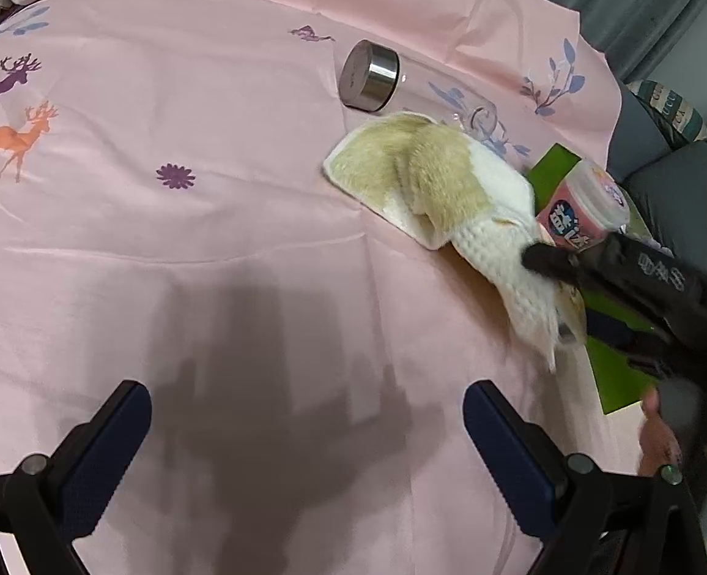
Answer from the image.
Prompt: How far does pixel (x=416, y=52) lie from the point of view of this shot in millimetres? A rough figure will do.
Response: 500 mm

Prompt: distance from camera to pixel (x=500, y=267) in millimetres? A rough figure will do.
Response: 210 mm

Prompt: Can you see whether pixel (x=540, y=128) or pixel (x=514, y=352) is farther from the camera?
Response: pixel (x=540, y=128)

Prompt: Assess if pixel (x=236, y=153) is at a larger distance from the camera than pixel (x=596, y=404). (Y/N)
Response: N

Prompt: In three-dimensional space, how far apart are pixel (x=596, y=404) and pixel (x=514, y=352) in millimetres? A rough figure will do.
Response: 117 mm

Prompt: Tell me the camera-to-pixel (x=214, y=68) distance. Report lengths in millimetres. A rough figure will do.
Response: 268 mm

